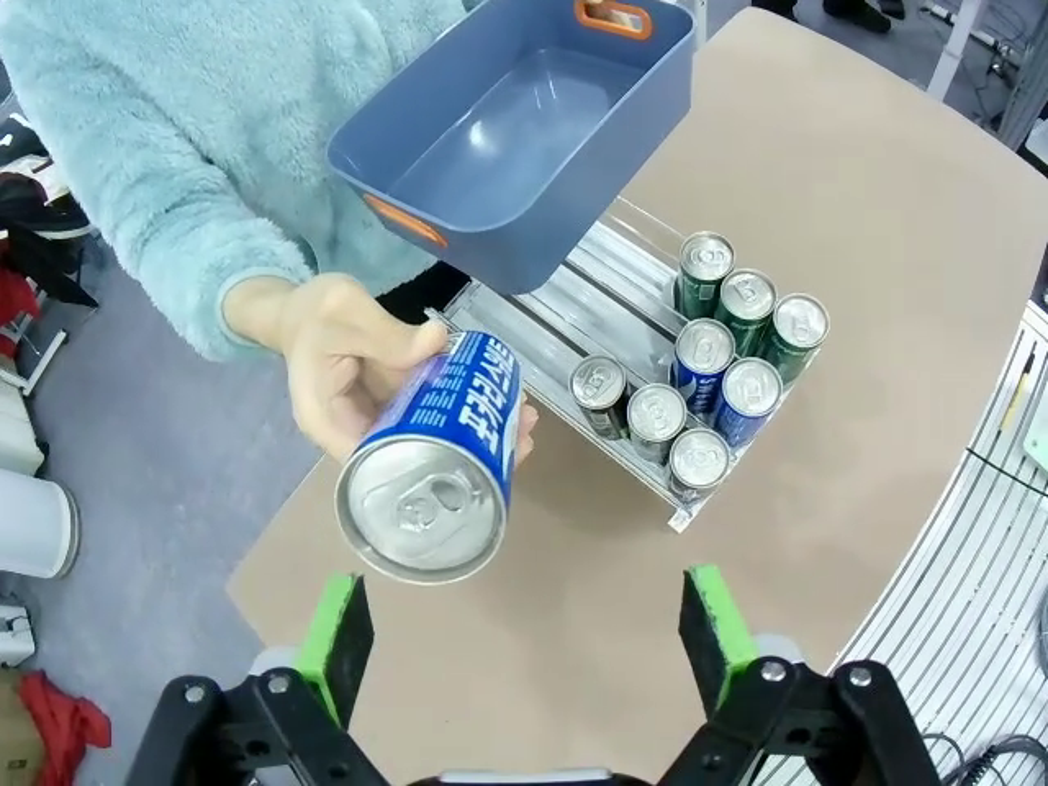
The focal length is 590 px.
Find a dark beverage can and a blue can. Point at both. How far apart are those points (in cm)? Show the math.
Dark beverage can: pixel (598, 377), depth ≈ 52.1 cm
Blue can: pixel (750, 388), depth ≈ 47.1 cm
Gap across the image ≈ 12.5 cm
Depth gap = 52.1 − 47.1 = 5.0 cm
Total distance = √(gap across the image² + depth gap²) = √(12.5² + 5.0²) = 13.5 cm
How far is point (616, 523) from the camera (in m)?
0.60
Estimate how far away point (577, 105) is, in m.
0.49
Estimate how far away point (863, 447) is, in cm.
56.6
